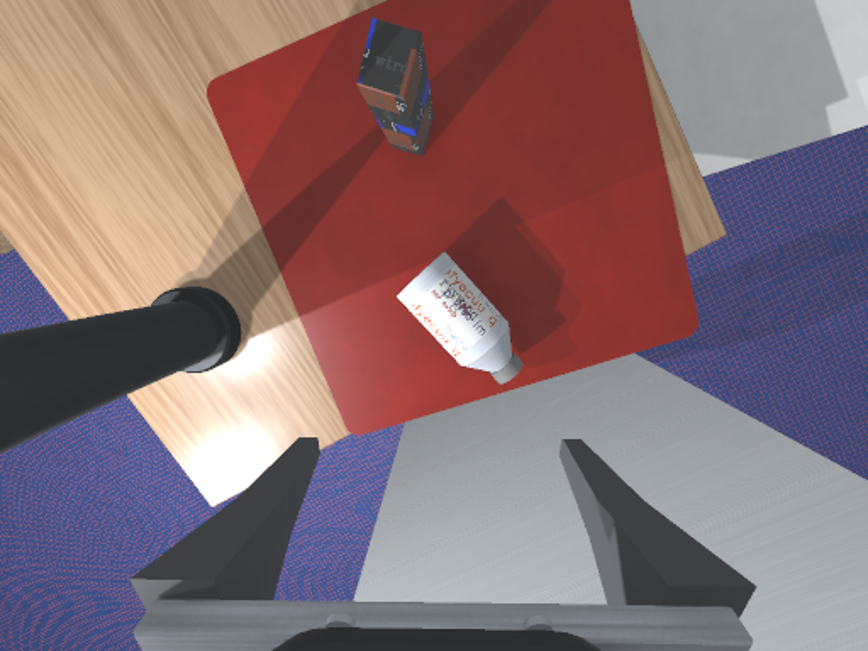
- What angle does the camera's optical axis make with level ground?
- 78°.
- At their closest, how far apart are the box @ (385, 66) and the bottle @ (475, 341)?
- 9.1 centimeters.
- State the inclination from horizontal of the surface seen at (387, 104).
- 90°.
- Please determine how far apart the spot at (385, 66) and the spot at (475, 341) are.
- 20.2 centimeters.
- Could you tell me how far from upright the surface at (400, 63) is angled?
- 90°.
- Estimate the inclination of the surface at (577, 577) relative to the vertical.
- 0°.
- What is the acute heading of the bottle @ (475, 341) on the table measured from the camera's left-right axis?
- 47°.
